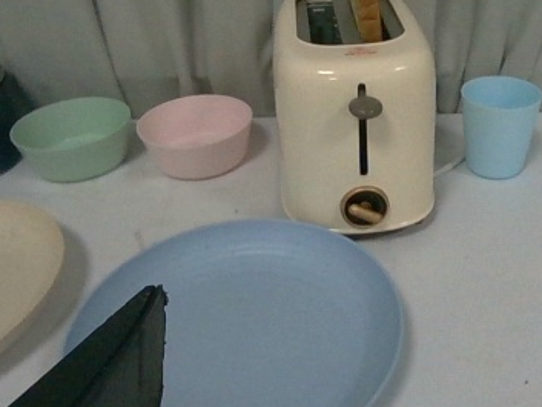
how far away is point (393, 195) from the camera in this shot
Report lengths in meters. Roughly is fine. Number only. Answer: 0.49
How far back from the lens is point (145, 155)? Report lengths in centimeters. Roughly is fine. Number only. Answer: 68
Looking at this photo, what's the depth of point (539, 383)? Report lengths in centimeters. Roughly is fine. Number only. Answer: 39
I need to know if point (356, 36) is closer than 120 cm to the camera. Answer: Yes
